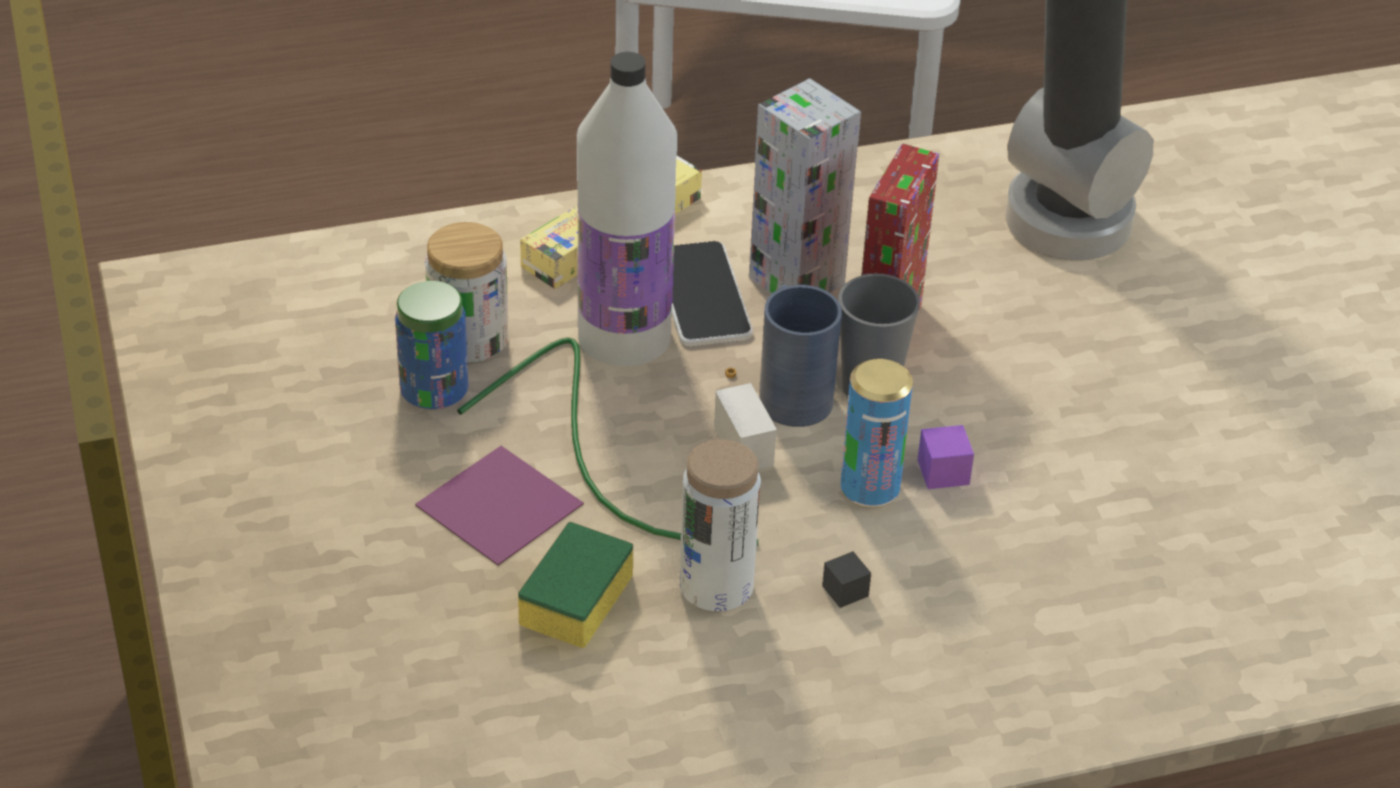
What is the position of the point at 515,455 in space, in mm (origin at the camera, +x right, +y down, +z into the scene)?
(-164, 55, 2201)

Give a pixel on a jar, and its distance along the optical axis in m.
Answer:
[719,525], 1.996 m

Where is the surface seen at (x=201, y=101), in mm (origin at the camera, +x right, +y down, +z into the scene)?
(-728, -427, 3609)

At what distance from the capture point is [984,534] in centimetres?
214.9

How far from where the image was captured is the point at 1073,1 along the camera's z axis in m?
2.233

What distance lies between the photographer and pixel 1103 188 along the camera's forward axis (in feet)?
7.798

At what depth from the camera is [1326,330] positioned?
93.13 inches

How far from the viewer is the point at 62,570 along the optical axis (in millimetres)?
2911

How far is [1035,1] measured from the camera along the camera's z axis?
12.707 feet

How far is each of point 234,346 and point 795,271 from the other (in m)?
0.529

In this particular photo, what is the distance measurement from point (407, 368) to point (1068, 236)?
0.665 metres

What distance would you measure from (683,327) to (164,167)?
1.403 m

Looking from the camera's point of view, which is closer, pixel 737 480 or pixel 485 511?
pixel 737 480

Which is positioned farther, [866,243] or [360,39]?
[360,39]

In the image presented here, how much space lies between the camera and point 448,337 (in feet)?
7.173

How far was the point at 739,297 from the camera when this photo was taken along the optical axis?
2362 millimetres

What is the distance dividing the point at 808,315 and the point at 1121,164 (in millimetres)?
369
